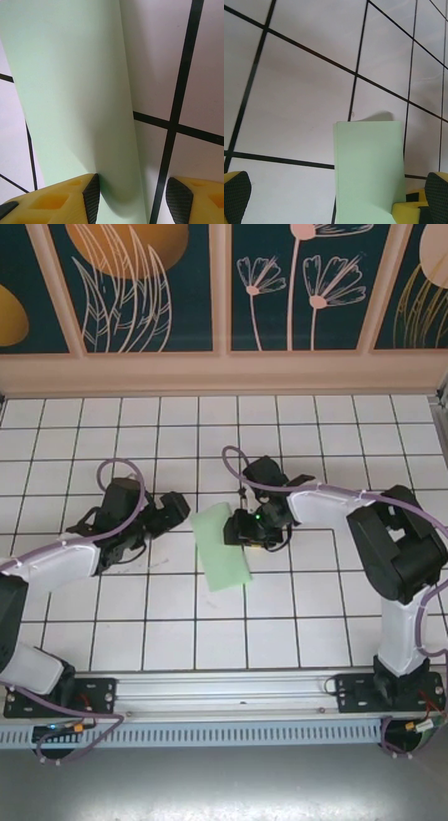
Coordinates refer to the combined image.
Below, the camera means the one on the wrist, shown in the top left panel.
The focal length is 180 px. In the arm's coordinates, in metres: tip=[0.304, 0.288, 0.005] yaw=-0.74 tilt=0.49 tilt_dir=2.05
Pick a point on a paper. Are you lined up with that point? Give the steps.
Paper: at (73, 93)
Spot straight below the gripper: (137, 181)
Error right in the image ≈ -0.031 m
Error up in the image ≈ 0.045 m
Image right, in the arm's axes = (cos(yaw), sin(yaw)) = (cos(-0.74), sin(-0.74)) = (0.738, -0.674)
Image up, in the arm's axes = (-sin(yaw), cos(yaw)) = (0.674, 0.738)
Move = error right × image right + error up × image up = -0.031 × (0.738, -0.674) + 0.045 × (0.674, 0.738) = (0.007, 0.054) m
Goal = tip + move = (0.304, 0.288) + (0.007, 0.054) = (0.311, 0.342) m
Length of the move = √(0.007² + 0.054²) = 0.054 m
Lined up (within 0.02 m)? 0.054 ≥ 0.02, so no
